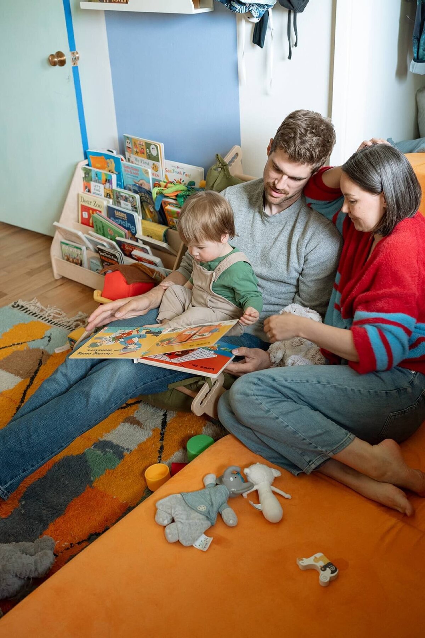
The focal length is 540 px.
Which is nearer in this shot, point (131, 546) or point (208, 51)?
point (131, 546)

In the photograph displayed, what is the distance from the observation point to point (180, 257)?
231 cm

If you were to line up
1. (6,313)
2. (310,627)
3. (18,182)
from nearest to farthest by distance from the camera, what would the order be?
(310,627)
(6,313)
(18,182)

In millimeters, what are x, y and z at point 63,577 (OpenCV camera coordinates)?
(-311, 539, 1124)

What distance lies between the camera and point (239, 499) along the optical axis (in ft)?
4.29

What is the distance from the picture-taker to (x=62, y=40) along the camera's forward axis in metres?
2.66

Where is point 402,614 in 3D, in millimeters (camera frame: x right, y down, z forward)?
(354, 551, 1005)

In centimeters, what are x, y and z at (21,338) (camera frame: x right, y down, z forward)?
(-82, 8, 232)

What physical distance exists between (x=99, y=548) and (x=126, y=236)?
5.38 ft

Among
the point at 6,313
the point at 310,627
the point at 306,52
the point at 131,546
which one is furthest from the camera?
the point at 6,313

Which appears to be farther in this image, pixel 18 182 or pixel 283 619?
pixel 18 182

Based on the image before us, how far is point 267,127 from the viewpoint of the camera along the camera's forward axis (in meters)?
2.08

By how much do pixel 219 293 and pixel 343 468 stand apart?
0.66m

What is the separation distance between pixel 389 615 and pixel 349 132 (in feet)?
5.01

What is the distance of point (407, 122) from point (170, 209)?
1.09 meters

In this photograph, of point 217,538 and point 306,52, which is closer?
point 217,538

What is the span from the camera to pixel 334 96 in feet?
5.98

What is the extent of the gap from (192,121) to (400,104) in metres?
0.88

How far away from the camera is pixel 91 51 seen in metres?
2.59

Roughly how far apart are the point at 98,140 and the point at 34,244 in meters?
0.80

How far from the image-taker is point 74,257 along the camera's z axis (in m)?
2.75

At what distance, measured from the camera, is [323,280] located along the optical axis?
1.65m

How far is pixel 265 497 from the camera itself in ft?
4.17
